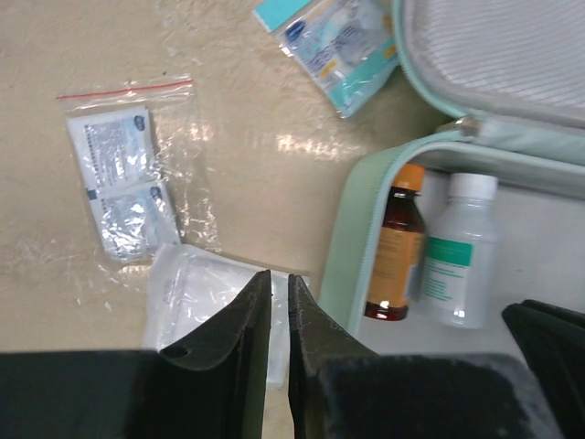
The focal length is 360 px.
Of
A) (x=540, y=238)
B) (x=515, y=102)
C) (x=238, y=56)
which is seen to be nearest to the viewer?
(x=515, y=102)

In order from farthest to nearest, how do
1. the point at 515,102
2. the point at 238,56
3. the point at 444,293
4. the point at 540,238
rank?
1. the point at 540,238
2. the point at 238,56
3. the point at 444,293
4. the point at 515,102

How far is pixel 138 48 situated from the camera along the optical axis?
240mm

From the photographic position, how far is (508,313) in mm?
216

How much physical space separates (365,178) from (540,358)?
0.142 metres

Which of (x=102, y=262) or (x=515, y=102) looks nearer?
(x=515, y=102)

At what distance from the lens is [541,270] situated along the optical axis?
272 millimetres

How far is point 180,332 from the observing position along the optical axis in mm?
246

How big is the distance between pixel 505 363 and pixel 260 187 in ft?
0.759

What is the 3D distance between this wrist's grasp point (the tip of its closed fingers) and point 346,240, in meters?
0.080

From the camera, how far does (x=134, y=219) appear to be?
24.0cm

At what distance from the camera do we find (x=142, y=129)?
237 mm

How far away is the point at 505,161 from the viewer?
0.190 metres

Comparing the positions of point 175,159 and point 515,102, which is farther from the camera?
point 175,159

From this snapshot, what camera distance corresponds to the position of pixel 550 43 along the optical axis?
192 millimetres

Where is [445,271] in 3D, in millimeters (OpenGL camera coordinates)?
(93, -31, -224)

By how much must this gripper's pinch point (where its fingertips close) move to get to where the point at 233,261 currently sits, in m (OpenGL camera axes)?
(-0.038, -0.003, -0.106)

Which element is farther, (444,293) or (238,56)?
(238,56)

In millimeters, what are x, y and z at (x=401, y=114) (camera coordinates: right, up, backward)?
(76, 79, -260)

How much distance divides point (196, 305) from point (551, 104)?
9.53 inches

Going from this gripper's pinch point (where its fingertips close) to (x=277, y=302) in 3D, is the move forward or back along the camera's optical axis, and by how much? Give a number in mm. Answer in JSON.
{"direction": "forward", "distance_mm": 108}

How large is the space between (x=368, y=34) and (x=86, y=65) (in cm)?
19.1

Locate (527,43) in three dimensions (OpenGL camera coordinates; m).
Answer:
(0.124, 0.097, -0.191)

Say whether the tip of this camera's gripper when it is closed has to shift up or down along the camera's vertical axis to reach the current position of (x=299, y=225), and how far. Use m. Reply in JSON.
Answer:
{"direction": "up", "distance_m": 0.022}

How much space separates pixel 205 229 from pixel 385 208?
12.6cm

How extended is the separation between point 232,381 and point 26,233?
0.822 ft

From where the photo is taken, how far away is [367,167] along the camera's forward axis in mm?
211
